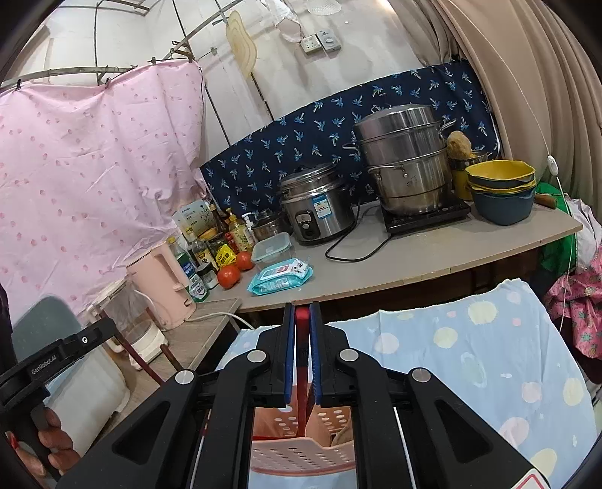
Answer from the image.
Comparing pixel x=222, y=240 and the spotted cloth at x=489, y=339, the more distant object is pixel x=222, y=240.
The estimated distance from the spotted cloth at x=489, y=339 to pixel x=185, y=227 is 1166 mm.
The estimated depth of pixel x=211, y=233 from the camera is 1055 mm.
